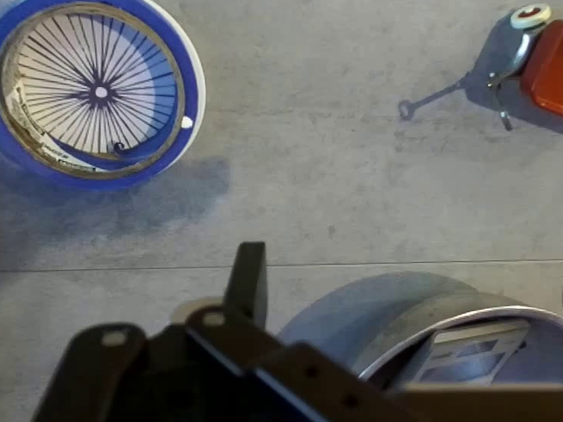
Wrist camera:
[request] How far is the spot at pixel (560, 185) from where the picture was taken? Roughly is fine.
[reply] approx. 38 cm
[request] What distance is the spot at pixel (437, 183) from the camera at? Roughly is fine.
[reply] approx. 36 cm
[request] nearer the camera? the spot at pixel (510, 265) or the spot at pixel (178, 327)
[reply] the spot at pixel (178, 327)
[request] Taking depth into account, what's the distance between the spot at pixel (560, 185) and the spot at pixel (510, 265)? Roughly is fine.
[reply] approx. 7 cm
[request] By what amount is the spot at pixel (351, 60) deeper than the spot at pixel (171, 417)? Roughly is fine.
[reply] approx. 20 cm
